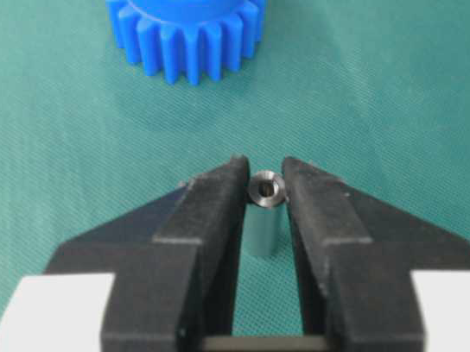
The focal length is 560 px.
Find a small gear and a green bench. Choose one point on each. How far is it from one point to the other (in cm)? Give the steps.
Small gear: pixel (183, 3), depth ≈ 19.8 cm
Green bench: pixel (409, 59), depth ≈ 24.6 cm
Gap across the image ≈ 9.3 cm
Depth gap = 24.6 − 19.8 = 4.8 cm
Total distance = √(gap across the image² + depth gap²) = √(9.3² + 4.8²) = 10.5 cm
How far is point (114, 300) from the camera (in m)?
0.076
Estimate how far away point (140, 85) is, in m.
0.228
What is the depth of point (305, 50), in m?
0.244
